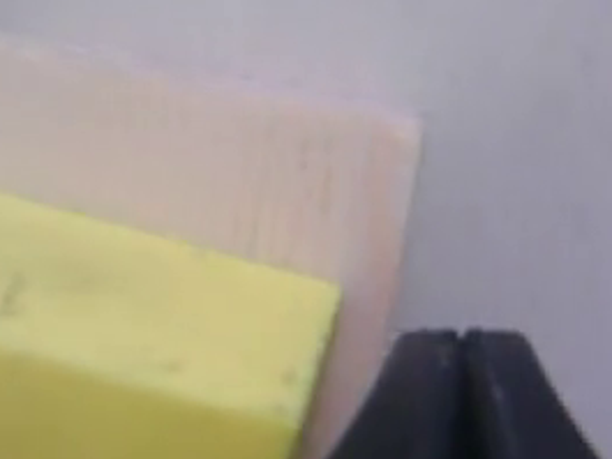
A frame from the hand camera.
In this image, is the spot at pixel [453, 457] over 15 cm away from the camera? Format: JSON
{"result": false}

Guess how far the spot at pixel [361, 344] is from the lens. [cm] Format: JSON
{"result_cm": 14.7}

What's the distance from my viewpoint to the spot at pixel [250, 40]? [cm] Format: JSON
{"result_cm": 22.4}

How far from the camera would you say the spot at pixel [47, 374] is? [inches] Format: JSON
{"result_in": 3.5}

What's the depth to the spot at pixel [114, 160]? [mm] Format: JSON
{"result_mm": 148}

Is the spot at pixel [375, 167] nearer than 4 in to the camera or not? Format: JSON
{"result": false}

